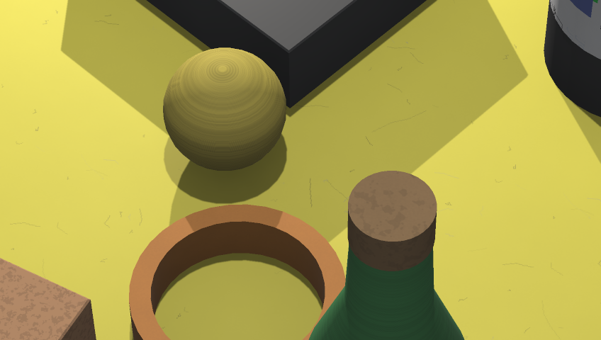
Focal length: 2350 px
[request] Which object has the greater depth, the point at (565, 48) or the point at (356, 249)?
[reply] the point at (565, 48)
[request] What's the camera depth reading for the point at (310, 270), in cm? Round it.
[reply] 105 centimeters
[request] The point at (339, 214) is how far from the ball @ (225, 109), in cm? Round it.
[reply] 7 centimeters
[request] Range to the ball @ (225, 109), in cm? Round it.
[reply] 105 centimeters
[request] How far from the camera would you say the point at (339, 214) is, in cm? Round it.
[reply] 108 centimeters
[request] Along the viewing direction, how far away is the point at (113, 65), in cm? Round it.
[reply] 113 centimeters
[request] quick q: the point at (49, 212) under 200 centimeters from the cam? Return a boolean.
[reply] true
